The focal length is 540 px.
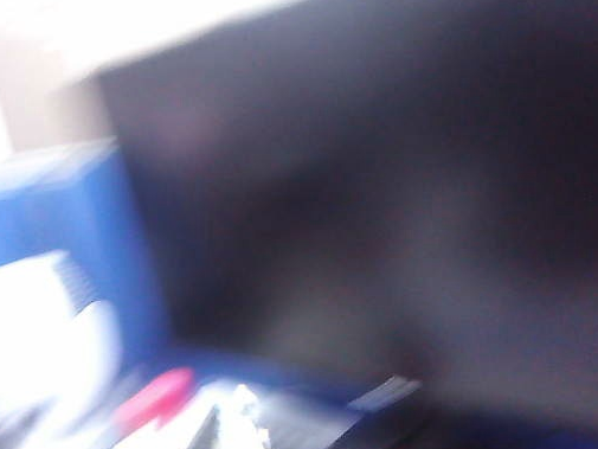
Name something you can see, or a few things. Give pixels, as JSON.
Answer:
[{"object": "cap", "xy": [155, 397]}]

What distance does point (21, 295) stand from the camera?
0.744 metres

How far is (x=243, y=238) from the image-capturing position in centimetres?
52.0

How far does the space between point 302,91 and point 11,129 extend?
1213 mm

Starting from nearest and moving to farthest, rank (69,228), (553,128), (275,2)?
(553,128) < (275,2) < (69,228)

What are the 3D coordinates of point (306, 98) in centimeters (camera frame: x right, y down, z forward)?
(0.6, -10.2, 43.3)

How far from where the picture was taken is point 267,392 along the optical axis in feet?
2.525

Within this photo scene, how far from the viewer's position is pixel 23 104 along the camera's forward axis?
132.7cm

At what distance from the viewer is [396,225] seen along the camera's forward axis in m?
0.424

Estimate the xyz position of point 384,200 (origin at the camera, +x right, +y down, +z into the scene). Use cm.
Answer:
(6.6, -1.9, 42.2)

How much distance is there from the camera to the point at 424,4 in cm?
35.9

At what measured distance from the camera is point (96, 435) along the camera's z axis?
79.0 cm

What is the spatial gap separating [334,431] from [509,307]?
367 mm

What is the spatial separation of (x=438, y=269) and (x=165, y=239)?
0.999 ft

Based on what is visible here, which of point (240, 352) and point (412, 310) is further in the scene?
point (240, 352)

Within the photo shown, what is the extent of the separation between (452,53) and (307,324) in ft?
0.892

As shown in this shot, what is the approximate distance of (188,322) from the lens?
23.85 inches

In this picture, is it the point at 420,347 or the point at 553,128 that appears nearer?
the point at 553,128
